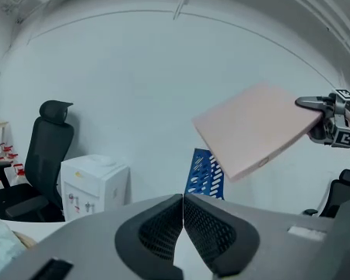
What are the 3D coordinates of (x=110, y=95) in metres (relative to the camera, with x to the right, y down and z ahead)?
(-0.480, -0.315, 0.778)

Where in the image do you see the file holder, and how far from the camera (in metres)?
(206, 173), 0.464 metres

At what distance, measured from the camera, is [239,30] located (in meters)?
0.707

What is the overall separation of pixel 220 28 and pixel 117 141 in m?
1.237

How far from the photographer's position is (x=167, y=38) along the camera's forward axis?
0.742m

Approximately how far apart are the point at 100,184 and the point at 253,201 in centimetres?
104.8

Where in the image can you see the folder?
(254, 128)

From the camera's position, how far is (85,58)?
78.2 centimetres

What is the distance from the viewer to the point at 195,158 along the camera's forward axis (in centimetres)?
48.3

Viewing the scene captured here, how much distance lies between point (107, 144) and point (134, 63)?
0.625 m

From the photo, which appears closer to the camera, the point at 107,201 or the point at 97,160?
the point at 107,201

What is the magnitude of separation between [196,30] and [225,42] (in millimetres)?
257

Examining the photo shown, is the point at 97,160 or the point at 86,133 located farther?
the point at 86,133

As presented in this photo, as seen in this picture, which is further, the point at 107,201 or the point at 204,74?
the point at 204,74

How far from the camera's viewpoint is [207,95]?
74.3 centimetres

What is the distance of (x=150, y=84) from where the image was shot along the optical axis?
0.759 m

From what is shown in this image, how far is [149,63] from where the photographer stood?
29.72 inches

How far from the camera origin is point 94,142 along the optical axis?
2.624 ft

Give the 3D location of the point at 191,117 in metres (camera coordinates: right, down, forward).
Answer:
(0.109, -0.145, 0.753)
